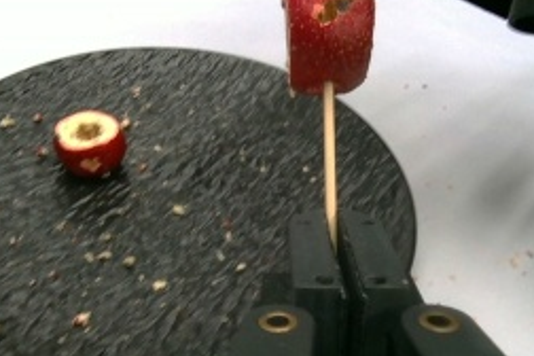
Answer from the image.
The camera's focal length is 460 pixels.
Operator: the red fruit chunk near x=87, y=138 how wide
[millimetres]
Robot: The red fruit chunk near x=87, y=138: about 28mm.
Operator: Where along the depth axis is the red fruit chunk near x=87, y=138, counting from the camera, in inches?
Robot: Roughly 8.1in from the viewpoint.
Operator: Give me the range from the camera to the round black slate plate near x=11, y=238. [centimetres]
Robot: The round black slate plate near x=11, y=238 sits about 17.1cm away.
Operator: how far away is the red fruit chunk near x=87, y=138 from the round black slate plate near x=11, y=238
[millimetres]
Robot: I'd say 57mm.
